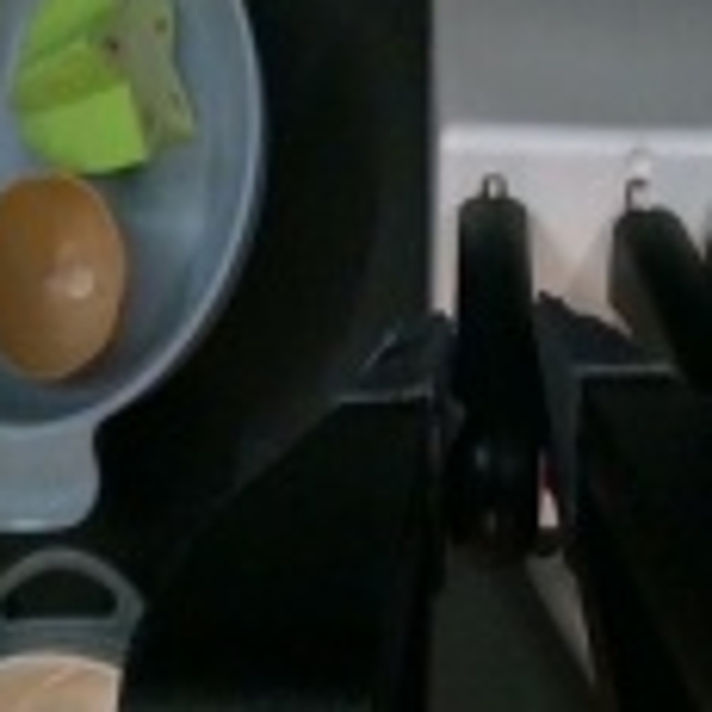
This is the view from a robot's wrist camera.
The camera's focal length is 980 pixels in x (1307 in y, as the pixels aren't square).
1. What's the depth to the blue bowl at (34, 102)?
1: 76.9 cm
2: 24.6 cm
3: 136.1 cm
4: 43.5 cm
2: 24.6 cm
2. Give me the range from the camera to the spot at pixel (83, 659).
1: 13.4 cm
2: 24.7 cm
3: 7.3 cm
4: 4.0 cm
2: 24.7 cm
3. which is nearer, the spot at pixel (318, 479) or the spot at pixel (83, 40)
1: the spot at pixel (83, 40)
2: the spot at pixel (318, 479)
2: the spot at pixel (318, 479)
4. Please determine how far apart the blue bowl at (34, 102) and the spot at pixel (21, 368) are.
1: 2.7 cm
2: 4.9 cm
2: 4.9 cm
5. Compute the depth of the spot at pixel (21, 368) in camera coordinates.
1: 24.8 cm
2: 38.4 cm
1: 24.8 cm
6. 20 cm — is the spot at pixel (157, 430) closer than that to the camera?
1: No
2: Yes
1: No
